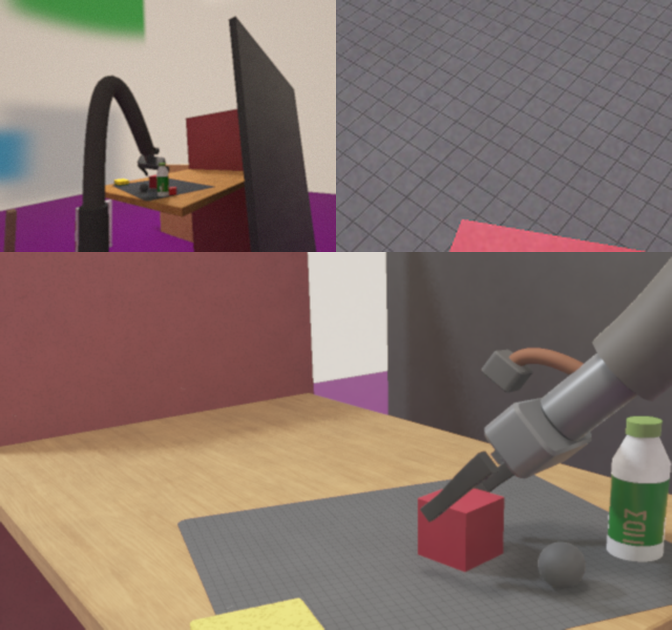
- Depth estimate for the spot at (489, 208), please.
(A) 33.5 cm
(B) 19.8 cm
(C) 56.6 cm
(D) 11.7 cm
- B
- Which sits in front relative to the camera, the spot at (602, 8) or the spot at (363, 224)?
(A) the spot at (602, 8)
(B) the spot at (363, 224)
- B
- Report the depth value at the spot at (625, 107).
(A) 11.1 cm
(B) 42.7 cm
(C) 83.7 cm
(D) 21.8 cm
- D
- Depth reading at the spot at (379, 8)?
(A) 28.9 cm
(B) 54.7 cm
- A
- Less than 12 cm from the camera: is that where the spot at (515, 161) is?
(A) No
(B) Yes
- A
